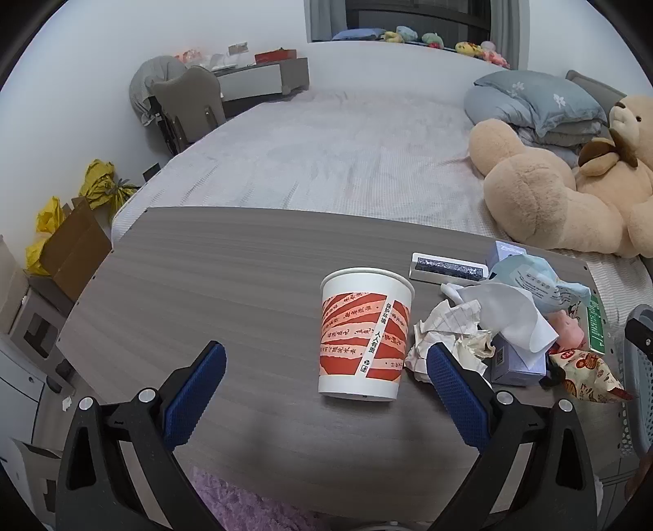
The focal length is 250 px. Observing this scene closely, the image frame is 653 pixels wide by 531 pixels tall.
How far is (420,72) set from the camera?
111.1 cm

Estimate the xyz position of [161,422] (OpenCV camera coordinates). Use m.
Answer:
(-0.052, 0.047, 0.055)

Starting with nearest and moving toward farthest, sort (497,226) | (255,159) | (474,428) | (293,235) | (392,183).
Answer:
(474,428)
(293,235)
(497,226)
(392,183)
(255,159)

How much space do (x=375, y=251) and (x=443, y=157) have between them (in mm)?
581

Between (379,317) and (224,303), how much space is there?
0.16 meters

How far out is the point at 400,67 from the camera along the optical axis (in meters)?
1.13

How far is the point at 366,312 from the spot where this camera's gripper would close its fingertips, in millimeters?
35

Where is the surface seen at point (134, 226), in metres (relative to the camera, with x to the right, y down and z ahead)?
(-0.350, -0.085, 0.349)

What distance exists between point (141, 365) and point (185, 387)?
7.56 inches

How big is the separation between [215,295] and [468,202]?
0.54m

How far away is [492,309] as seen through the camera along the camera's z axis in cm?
15.9

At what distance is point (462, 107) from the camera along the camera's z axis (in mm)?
1184

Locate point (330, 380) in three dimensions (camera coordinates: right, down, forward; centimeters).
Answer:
(0.2, 6.5, 14.2)

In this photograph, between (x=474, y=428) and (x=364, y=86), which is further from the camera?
(x=364, y=86)

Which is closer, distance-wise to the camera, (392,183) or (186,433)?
(186,433)

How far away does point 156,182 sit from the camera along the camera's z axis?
0.65 m

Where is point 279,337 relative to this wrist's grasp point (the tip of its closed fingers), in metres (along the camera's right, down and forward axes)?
(-0.041, 0.021, 0.082)

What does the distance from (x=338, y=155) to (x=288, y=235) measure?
17.75 inches

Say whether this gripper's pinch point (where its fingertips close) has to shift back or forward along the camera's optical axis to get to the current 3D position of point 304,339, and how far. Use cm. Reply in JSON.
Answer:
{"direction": "forward", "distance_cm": 8.0}

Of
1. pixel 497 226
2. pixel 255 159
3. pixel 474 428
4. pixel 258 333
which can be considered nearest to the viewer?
pixel 474 428

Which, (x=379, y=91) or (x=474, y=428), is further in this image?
(x=379, y=91)

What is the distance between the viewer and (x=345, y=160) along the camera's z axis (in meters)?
0.62

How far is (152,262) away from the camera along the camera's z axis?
11.23 inches

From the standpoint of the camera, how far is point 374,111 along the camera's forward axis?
3.192 ft

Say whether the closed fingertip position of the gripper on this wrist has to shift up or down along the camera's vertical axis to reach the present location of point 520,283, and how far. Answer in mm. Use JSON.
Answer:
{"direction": "up", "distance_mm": 27}

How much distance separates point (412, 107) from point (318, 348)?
1369 mm

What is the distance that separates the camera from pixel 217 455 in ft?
0.47
